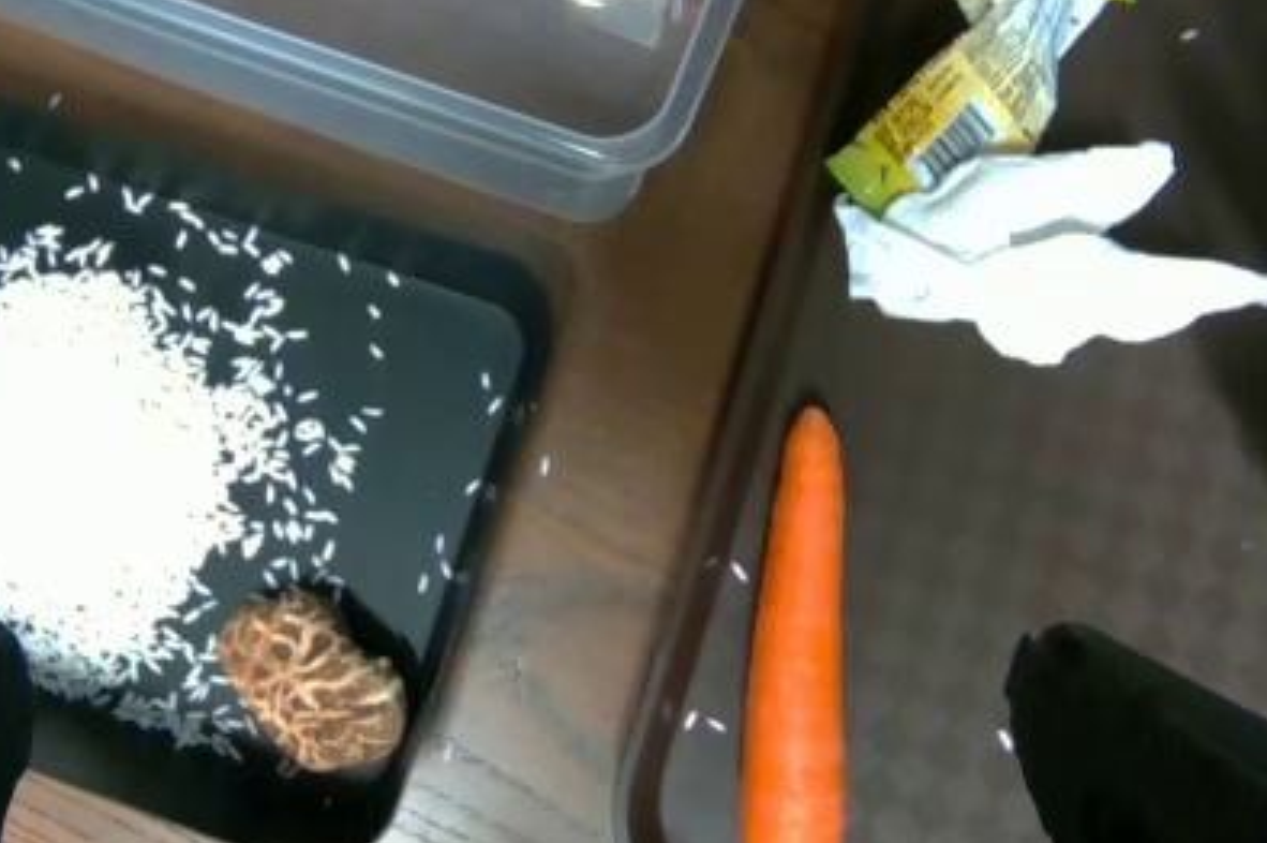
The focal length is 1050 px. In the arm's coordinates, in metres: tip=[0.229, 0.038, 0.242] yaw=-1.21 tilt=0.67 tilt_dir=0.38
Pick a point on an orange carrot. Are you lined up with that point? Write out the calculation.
Orange carrot: pixel (795, 651)
Where the gripper would land if lowered straight down: (534, 575)
Offset right in the picture ≈ 0.080 m
Offset up in the picture ≈ -0.021 m
Picture right, in the arm's axes = (cos(yaw), sin(yaw)) = (cos(-1.21), sin(-1.21)) = (0.353, -0.936)
Picture up, in the arm's axes = (-sin(yaw), cos(yaw)) = (0.936, 0.353)
Move = offset right * picture right + offset up * picture up = 0.080 * (0.353, -0.936) + (-0.021) * (0.936, 0.353) = (0.009, -0.082) m
Target = tip + move = (0.229, 0.038) + (0.009, -0.082) = (0.238, -0.044) m
Distance to move = sqrt(0.009^2 + (-0.082)^2) = 0.082 m
Lined up (within 0.02 m)? 0.082 >= 0.02, so no
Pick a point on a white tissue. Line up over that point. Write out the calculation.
White tissue: pixel (988, 255)
Where the gripper would land if lowered straight down: (534, 575)
Offset right in the picture ≈ 0.142 m
Offset up in the picture ≈ 0.099 m
Picture right, in the arm's axes = (cos(yaw), sin(yaw)) = (cos(-1.21), sin(-1.21)) = (0.353, -0.936)
Picture up, in the arm's axes = (-sin(yaw), cos(yaw)) = (0.936, 0.353)
Move = offset right * picture right + offset up * picture up = 0.142 * (0.353, -0.936) + 0.099 * (0.936, 0.353) = (0.143, -0.098) m
Target = tip + move = (0.229, 0.038) + (0.143, -0.098) = (0.372, -0.060) m
Distance to move = sqrt(0.143^2 + (-0.098)^2) = 0.173 m
Lined up before moving (within 0.02 m)? 0.173 >= 0.02, so no
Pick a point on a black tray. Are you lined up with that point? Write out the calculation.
Black tray: pixel (310, 822)
Where the gripper would land if lowered straight down: (534, 575)
Offset right in the picture ≈ -0.068 m
Offset up in the picture ≈ -0.074 m
Picture right, in the arm's axes = (cos(yaw), sin(yaw)) = (cos(-1.21), sin(-1.21)) = (0.353, -0.936)
Picture up, in the arm's axes = (-sin(yaw), cos(yaw)) = (0.936, 0.353)
Move = offset right * picture right + offset up * picture up = -0.068 * (0.353, -0.936) + (-0.074) * (0.936, 0.353) = (-0.093, 0.038) m
Target = tip + move = (0.229, 0.038) + (-0.093, 0.038) = (0.136, 0.076) m
Distance to move = sqrt((-0.093)^2 + 0.038^2) = 0.100 m
Lined up (within 0.02 m)? 0.100 >= 0.02, so no
